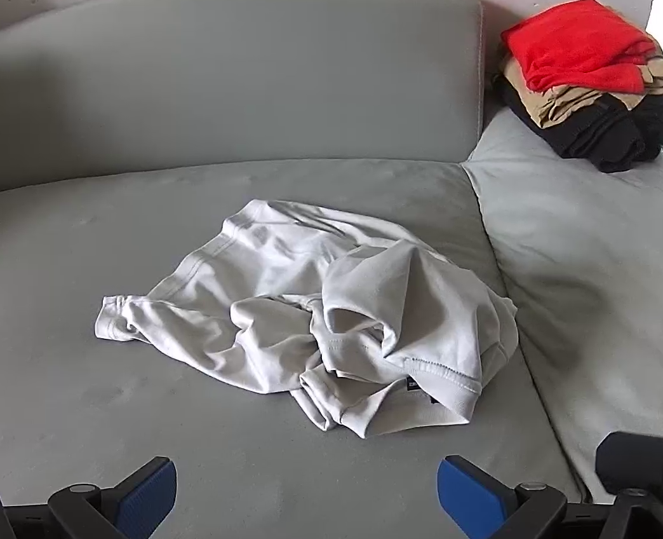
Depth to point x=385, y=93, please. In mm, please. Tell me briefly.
The camera sees point x=385, y=93 at a depth of 619 mm.
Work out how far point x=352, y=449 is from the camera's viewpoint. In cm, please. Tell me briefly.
Along the camera's viewing axis, point x=352, y=449 is 31.0 cm out.
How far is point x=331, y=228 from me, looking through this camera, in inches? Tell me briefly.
Point x=331, y=228 is at a depth of 20.0 in.
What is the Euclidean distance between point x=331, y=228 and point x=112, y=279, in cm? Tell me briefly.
A straight line from point x=331, y=228 to point x=112, y=279 would be 23.4 cm long.
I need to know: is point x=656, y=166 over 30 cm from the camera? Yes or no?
Yes.
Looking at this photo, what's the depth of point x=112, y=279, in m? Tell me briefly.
The z-distance from the camera to point x=112, y=279 is 0.444 m.
